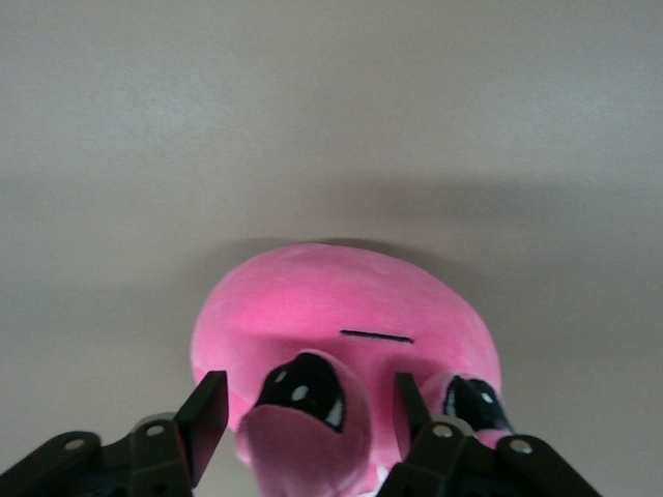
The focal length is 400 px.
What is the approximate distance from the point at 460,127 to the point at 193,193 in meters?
0.201

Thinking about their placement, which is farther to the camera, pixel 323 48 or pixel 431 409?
pixel 323 48

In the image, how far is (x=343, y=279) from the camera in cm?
20.1

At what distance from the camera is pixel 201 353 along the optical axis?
220mm

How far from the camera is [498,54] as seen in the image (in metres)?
0.278

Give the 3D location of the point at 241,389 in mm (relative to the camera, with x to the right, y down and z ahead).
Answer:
(-44, 66, 192)

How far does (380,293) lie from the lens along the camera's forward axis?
19.6cm

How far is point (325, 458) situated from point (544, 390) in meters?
0.290

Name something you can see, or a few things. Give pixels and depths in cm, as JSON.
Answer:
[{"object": "toy", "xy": [343, 299], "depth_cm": 19.0}]

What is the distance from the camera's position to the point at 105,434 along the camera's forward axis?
344mm

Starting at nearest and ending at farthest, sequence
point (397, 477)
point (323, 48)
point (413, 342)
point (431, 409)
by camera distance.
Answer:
point (397, 477) → point (431, 409) → point (413, 342) → point (323, 48)

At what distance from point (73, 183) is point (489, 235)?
0.314 metres

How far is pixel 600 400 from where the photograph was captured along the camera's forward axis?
34.8 centimetres

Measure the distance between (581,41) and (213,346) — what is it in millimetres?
314

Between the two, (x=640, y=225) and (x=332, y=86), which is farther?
(x=640, y=225)

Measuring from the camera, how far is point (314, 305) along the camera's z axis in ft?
0.618

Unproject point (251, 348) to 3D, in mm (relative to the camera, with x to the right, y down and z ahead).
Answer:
(-40, 45, 190)

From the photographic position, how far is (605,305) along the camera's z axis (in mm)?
327
